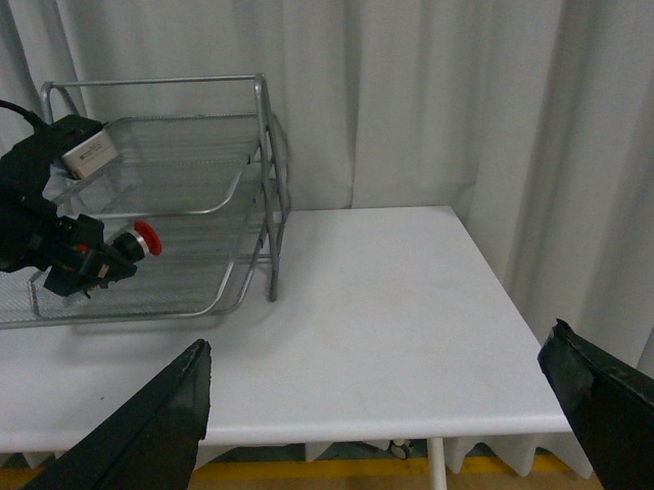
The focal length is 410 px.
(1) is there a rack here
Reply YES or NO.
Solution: YES
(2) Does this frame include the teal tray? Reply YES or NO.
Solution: NO
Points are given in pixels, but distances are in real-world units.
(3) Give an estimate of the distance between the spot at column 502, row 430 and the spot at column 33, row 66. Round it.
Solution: roughly 77 cm
